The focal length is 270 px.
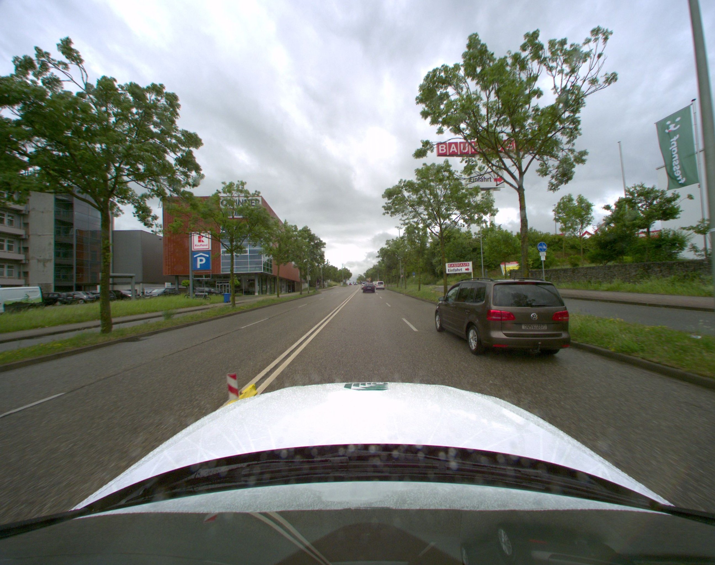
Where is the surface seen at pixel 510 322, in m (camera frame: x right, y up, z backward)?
(2.46, -0.67, -4.46)

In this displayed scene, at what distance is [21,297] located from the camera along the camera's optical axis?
17.3 meters

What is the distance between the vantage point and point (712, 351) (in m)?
4.18

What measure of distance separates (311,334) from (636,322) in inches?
325

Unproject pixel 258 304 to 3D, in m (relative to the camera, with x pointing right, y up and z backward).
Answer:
(-8.59, -1.91, -22.03)

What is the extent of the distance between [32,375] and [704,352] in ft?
40.7

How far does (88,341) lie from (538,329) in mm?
12008

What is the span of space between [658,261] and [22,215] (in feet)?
270

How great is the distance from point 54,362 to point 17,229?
65.1 metres

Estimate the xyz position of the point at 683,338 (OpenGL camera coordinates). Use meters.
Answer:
(6.00, -1.05, -5.00)

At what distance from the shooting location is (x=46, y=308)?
17.5m

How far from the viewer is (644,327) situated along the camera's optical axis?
224 inches

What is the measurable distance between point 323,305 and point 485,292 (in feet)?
50.3

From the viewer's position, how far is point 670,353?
458cm

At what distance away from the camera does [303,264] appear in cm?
3736

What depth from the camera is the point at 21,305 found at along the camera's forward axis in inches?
680

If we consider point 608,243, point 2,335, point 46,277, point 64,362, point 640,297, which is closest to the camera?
point 64,362

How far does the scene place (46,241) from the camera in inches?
1868

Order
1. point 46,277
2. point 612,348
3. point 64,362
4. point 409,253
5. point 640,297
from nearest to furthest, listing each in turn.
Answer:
point 612,348 < point 64,362 < point 640,297 < point 409,253 < point 46,277

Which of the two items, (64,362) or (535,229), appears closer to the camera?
(64,362)

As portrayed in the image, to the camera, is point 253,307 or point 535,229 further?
point 535,229

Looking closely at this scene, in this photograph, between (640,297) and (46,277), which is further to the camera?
(46,277)

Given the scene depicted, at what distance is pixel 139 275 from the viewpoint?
56130mm
